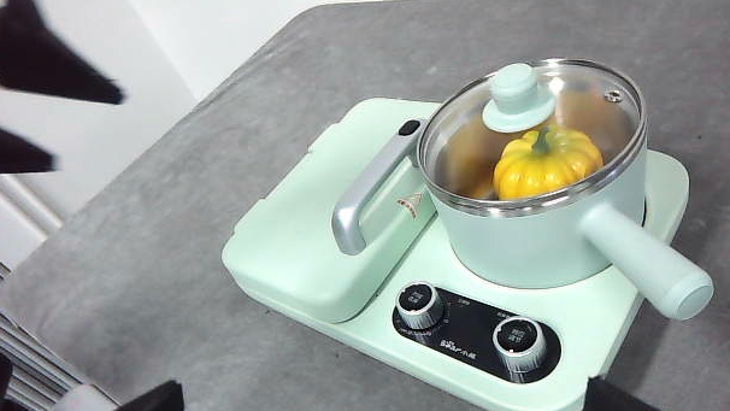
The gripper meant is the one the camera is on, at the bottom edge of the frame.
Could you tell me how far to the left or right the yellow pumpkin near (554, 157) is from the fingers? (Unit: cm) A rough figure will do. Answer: About 13 cm right, I think.
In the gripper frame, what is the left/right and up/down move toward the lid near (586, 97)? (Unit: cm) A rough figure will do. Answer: Move 15 cm right and 4 cm up.
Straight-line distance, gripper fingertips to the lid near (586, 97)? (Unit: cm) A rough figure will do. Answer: The lid near (586, 97) is 34 cm away.
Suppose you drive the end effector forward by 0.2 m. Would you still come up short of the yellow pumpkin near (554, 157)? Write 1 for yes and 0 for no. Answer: 1
